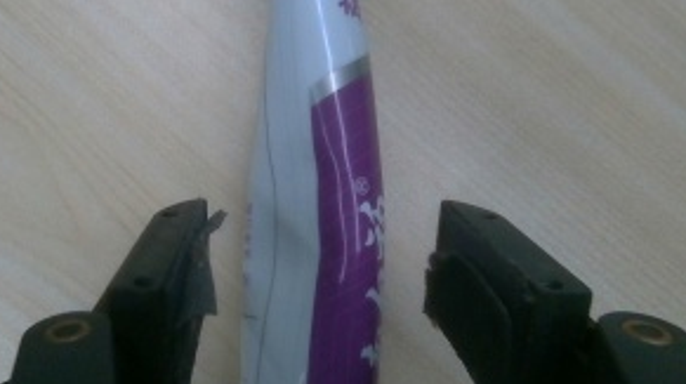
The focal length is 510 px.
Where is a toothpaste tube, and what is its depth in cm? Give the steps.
Location: (314, 224)
Opposite edges: (253, 200), (382, 205)
Span in the image = √((382 − 253)² + (205 − 200)²) = 129 px
True span ≈ 3.0 cm
Depth = focal length × true span ÷ span in the image = 510 × 3.0 ÷ 129 = 11.9 cm
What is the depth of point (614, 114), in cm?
14.7
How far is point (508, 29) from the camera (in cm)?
14.8
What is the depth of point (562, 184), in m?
0.14
